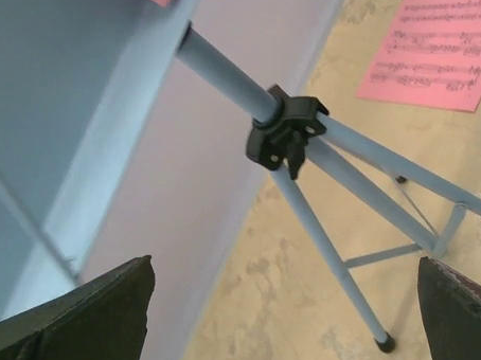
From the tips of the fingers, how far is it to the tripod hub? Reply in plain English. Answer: Looks like 16.8 cm.
